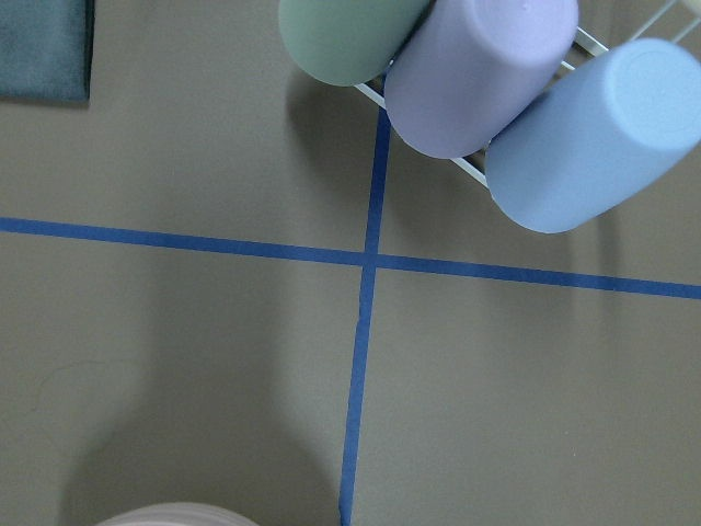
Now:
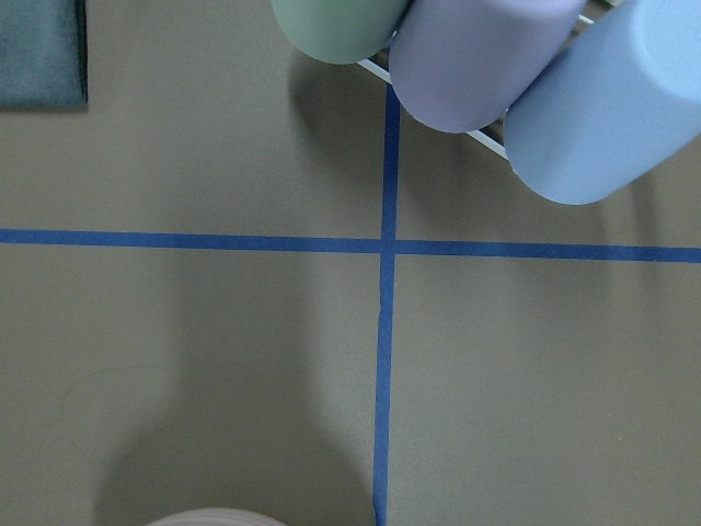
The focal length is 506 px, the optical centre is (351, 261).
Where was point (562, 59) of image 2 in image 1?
[543, 100]
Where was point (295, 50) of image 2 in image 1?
[295, 68]
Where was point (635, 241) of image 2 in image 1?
[599, 271]
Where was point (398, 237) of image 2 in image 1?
[380, 251]
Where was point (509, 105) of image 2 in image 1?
[492, 138]
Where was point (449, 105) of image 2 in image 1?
[438, 133]
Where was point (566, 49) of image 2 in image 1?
[548, 91]
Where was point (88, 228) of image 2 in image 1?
[78, 221]
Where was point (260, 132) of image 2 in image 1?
[255, 142]
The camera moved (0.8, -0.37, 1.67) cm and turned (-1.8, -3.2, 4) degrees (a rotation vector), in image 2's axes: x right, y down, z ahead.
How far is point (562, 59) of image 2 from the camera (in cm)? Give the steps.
Match in image 1: (543, 100)
Lens distortion: small
Corrected for the turn = (543, 100) rotated by (1.8, 3.2, -4) degrees = (566, 64)
Parallax in y = 64 − 59 = 5 px, too small to triangulate
Depth ≈ 23.4 cm
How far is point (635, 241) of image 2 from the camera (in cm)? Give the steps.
Match in image 1: (599, 271)
Lens distortion: small
Corrected for the turn = (599, 271) rotated by (1.8, 3.2, -4) degrees = (635, 236)
Parallax in y = 236 − 241 = -5 px, too small to triangulate
Depth ≈ 34.7 cm
